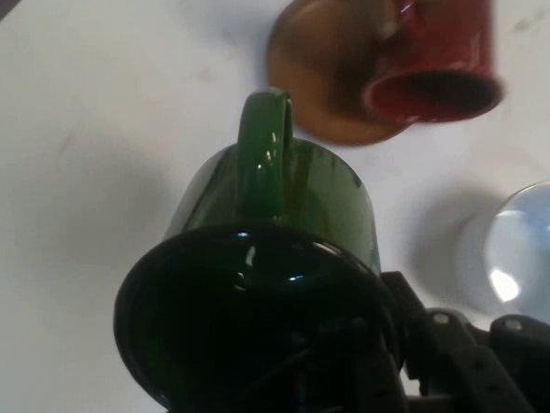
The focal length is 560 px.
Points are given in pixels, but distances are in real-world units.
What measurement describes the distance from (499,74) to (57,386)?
0.458 metres

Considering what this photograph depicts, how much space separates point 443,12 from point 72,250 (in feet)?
1.142

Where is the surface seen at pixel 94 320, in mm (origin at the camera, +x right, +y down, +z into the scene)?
(-153, 96, 482)

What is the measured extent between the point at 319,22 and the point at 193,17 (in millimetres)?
112

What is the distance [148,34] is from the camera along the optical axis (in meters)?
0.502

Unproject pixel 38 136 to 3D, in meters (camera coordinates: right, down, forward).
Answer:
(-0.206, -0.061, 0.497)

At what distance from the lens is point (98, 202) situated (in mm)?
491

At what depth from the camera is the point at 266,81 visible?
49.2cm

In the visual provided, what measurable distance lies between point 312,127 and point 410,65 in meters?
0.119

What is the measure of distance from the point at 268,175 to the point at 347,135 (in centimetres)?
33.5

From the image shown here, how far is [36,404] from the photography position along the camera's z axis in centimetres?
47.9

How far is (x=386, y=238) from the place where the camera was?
473mm

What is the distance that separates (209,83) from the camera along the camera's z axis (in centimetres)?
49.5

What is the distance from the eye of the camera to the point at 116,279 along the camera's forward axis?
0.484 m

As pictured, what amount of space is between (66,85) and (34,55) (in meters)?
0.040

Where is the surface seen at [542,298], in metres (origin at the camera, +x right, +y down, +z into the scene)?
(0.212, 0.073, 0.450)

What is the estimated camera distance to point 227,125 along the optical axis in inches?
19.33

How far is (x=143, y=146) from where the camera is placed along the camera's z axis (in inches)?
19.37
